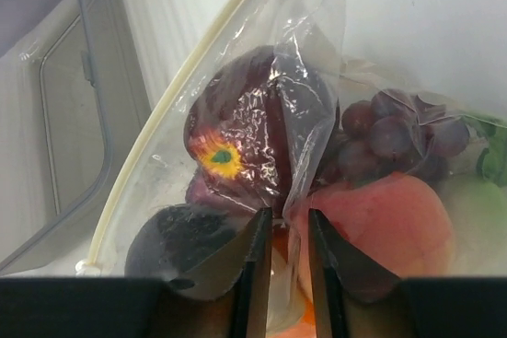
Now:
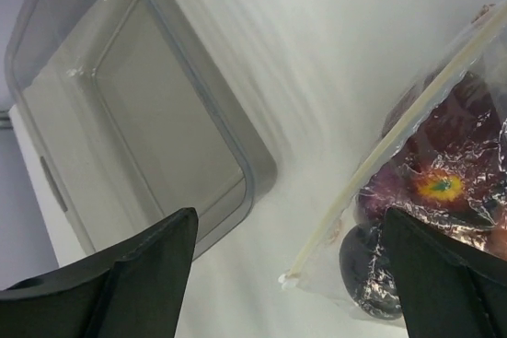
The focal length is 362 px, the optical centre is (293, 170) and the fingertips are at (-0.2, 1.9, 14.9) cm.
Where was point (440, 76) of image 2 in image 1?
[211, 28]
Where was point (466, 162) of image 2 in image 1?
[239, 130]
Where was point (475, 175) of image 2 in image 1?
[247, 147]
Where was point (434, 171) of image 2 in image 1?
[212, 137]
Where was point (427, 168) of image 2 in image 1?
[205, 132]
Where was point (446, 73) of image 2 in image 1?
[219, 24]
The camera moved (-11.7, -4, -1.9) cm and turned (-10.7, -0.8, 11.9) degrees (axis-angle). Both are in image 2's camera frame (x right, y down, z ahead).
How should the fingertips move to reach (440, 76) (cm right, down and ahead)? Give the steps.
In image 1: (211, 28)
Lens distortion: small
Corrected for the turn = (211, 28) rotated by (10.7, 0.8, -11.9) degrees = (172, -34)
Disparity in x = 172 - 440 = -268 px
Pixels from centre = 172 - 293 = -121 px
Depth = (focal length * move right - pixels from centre * move ahead) / disparity = (362 * (-11.7) - (-121) * (-1.9)) / (-268) = (-4235.4 - 229.9) / (-268) = -4465.3 / (-268) = 16.7 cm
Right of the camera = (x - centre x) * depth / focal length = (440 - 293) * 16.7 / 362 = 6.8 cm
Down from the camera = (y - centre y) * depth / focal length = (76 - 170) * 16.7 / 362 = -4.3 cm
Offset = (right, down, depth) - fingertips = (6.8, -4.3, 16.7) - (-0.2, 1.9, 14.9) = (7.0, -6.2, 1.8) cm
Between the fingers? no
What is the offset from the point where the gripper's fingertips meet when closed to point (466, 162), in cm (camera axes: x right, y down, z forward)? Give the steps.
In image 1: (239, 130)
Lens distortion: small
Corrected for the turn = (239, 130) rotated by (10.7, 0.8, -11.9) degrees = (228, 72)
Disparity in x = 228 - 466 = -238 px
Pixels from centre = 228 - 293 = -65 px
Depth = (focal length * move right - pixels from centre * move ahead) / disparity = (362 * (-11.7) - (-65) * (-1.9)) / (-238) = (-4235.4 - 123.5) / (-238) = -4358.9 / (-238) = 18.3 cm
Right of the camera ~ 8.9 cm
Down from the camera ~ -0.4 cm
Offset = (right, down, depth) - fingertips = (8.9, -0.4, 18.3) - (-0.2, 1.9, 14.9) = (9.1, -2.3, 3.4) cm
Between the fingers? no
